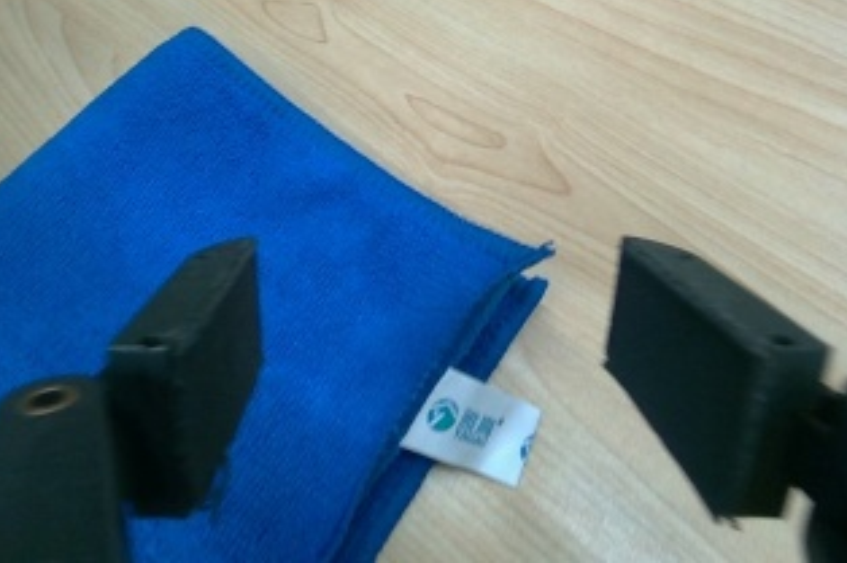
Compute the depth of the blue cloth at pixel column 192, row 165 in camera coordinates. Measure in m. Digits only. 0.179
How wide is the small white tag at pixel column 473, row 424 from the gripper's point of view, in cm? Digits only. 2.0
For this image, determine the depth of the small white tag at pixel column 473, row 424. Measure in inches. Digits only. 5.5
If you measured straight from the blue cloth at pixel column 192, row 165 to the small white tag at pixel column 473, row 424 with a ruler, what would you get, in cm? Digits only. 11.1
